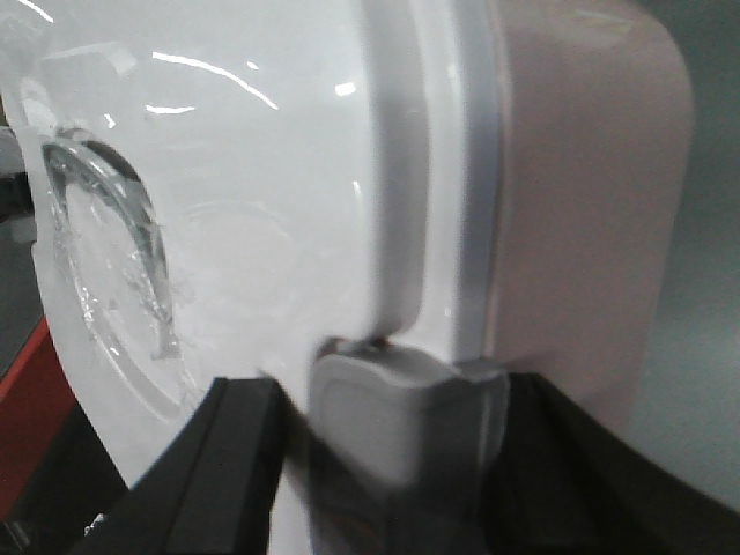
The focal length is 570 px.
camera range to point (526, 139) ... 0.082 m
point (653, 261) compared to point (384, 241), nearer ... point (384, 241)
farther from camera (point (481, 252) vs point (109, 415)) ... point (109, 415)
